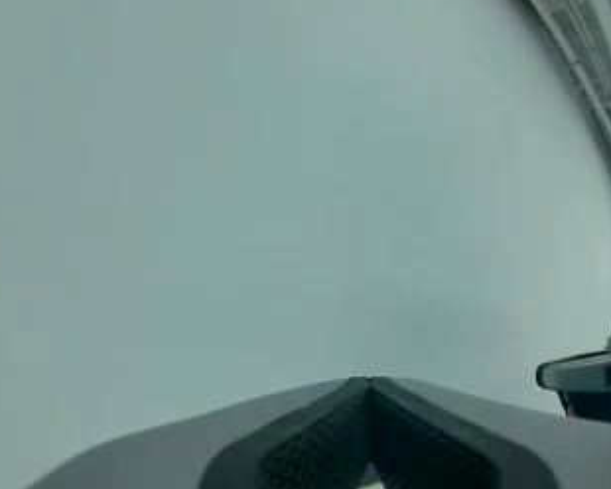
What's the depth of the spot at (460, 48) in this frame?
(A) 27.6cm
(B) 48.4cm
B
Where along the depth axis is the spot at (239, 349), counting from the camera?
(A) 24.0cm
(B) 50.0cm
A
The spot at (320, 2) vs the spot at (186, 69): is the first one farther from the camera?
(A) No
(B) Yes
B
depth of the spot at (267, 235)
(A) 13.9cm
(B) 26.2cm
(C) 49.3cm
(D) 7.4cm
B
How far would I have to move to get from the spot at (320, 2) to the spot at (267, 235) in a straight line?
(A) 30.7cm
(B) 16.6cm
A
